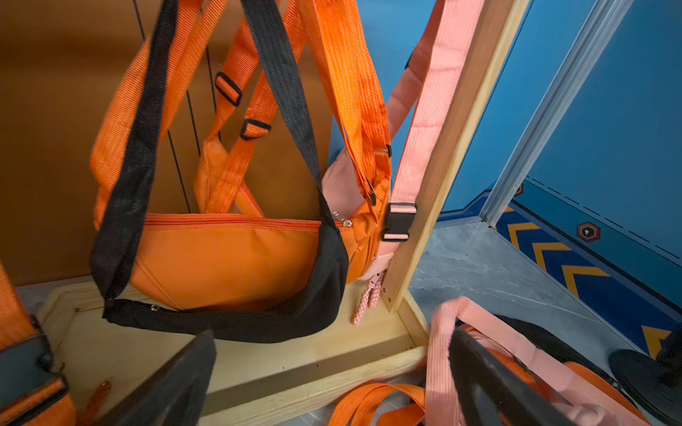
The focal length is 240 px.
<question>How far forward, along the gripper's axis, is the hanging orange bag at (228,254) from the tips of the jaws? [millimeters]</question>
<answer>189 mm</answer>
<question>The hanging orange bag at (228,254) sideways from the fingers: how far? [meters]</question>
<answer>0.136 m left</answer>
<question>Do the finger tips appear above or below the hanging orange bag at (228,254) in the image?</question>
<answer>below</answer>
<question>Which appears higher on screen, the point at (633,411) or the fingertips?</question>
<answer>the fingertips</answer>
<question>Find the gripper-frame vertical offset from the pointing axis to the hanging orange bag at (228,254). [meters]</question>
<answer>0.101 m down</answer>
